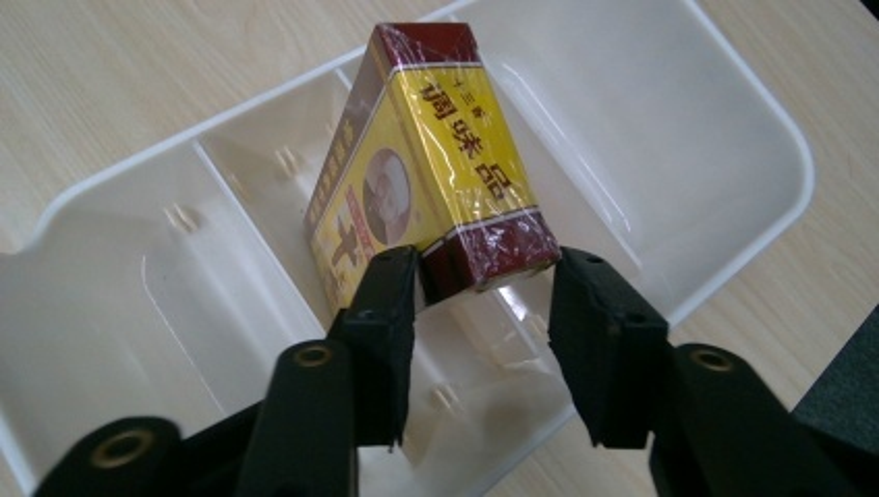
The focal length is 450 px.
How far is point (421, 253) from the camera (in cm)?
9.7
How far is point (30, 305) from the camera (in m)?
0.13
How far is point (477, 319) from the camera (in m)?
0.21
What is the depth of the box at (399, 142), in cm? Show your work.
Actual span ~ 5.3 cm
Opposite edges: (369, 51), (450, 294)
Span in the image = sqrt((450 - 369)**2 + (294 - 51)**2) = 256 px
Distance = focal length * actual span / span in the image = 450 * 5.3 / 256 = 9.3 cm
